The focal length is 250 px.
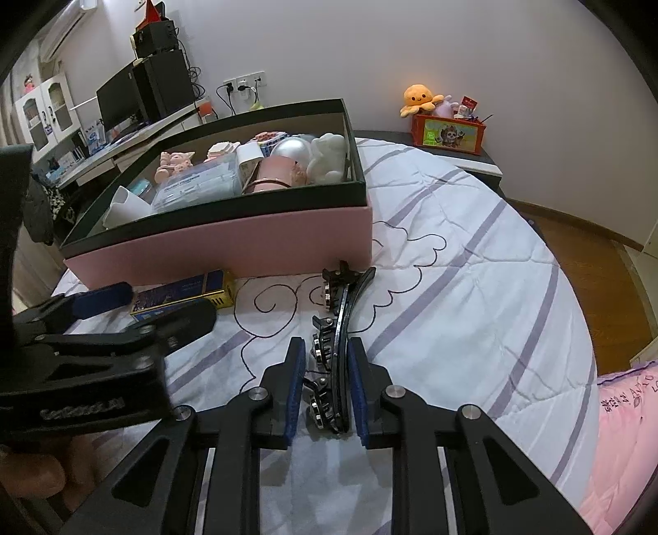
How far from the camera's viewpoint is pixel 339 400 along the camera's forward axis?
100mm

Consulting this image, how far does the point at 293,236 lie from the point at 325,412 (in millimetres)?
90

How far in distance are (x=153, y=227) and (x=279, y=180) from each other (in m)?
0.086

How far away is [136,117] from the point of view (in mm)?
1020

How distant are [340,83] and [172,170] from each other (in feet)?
3.722

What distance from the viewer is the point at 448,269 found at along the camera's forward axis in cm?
14.4

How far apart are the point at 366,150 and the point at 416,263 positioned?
7.02 inches

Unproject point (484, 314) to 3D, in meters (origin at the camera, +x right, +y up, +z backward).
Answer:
(0.090, -0.018, -0.122)

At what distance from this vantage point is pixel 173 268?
0.154 meters

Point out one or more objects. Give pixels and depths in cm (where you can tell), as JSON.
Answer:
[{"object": "orange plush", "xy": [420, 97], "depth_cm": 80.7}, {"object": "pink pillow", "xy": [621, 416]}, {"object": "long black hair clip", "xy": [335, 325], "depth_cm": 12.3}]

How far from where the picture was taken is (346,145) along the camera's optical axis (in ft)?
0.564

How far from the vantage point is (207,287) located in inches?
5.70

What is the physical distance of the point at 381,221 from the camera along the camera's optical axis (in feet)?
0.587

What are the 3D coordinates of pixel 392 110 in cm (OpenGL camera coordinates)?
(34.1, 85.3, -101.6)

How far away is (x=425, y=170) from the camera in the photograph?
22.0 cm

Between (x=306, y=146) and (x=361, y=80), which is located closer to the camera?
(x=306, y=146)

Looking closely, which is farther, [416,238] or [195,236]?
[416,238]
